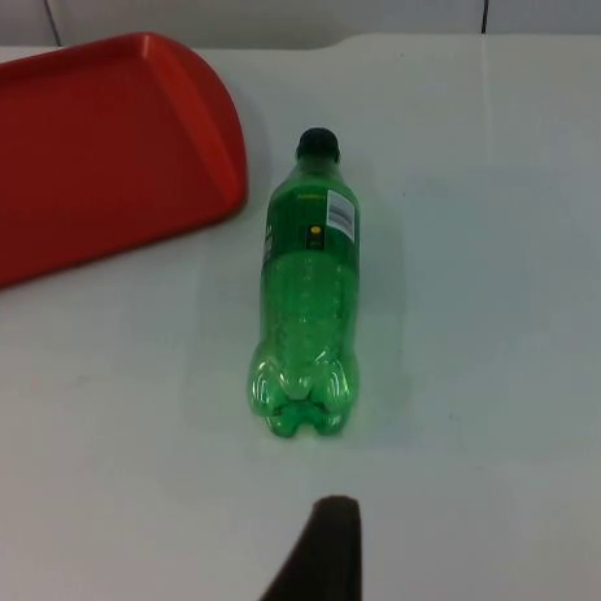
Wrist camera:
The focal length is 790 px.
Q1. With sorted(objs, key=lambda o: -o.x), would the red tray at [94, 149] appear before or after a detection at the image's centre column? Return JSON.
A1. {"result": "after"}

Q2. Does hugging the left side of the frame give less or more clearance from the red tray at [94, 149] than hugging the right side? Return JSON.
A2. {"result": "less"}

